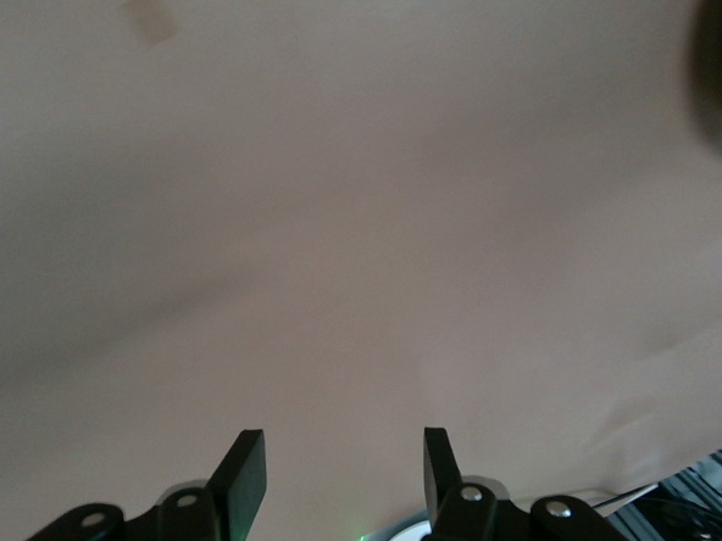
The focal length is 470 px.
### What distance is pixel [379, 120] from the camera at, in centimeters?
Roughly 40.5 cm

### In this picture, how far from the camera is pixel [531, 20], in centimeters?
Roughly 40.4 cm

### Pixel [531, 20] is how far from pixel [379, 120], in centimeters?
Roughly 15.8 cm

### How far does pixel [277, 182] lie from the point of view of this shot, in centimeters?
Roughly 40.4 cm

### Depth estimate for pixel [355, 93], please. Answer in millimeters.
Roughly 390 mm

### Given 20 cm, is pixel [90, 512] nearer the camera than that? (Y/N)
Y

